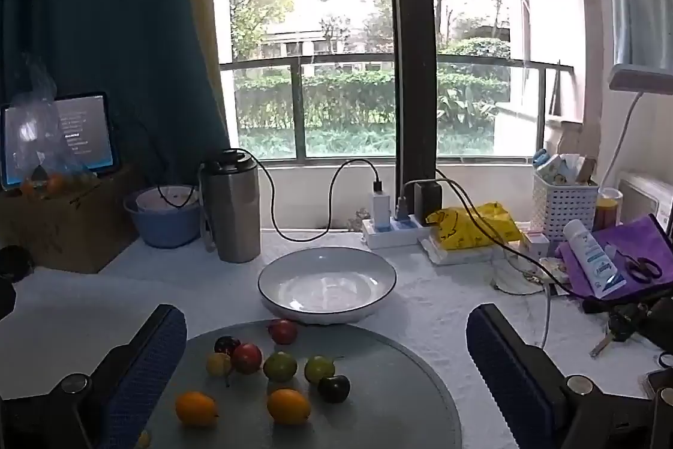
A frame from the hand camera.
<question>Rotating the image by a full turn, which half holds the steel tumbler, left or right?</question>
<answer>left</answer>
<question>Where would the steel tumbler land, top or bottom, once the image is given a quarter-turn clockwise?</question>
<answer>top</answer>
